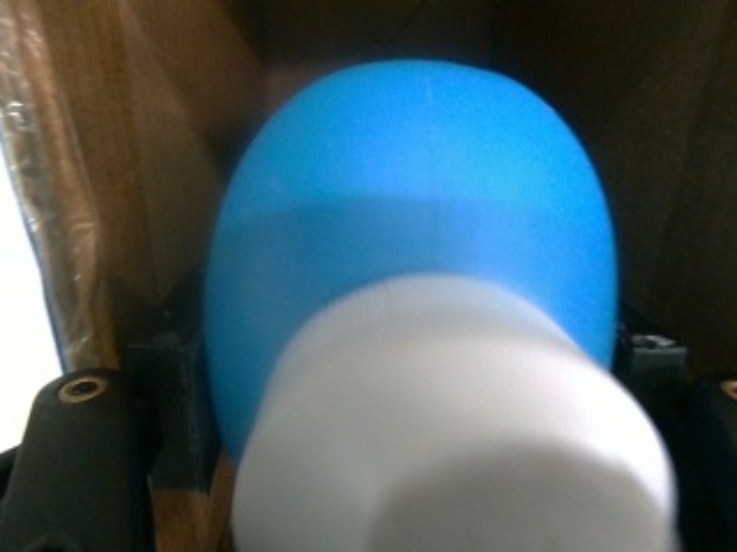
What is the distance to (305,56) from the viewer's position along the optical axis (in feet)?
0.691

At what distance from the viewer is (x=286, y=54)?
210 mm

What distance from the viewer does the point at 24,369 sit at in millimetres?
271

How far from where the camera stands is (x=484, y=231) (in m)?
0.076

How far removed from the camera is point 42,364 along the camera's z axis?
0.884ft

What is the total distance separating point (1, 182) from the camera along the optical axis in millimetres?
231

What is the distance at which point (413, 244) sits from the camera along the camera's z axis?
76mm

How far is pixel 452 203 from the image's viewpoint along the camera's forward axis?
0.250ft

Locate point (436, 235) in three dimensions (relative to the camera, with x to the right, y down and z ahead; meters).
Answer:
(0.010, -0.006, 0.076)

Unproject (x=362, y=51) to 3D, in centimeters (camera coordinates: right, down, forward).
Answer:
(-0.3, -9.5, 21.1)

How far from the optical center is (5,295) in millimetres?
254
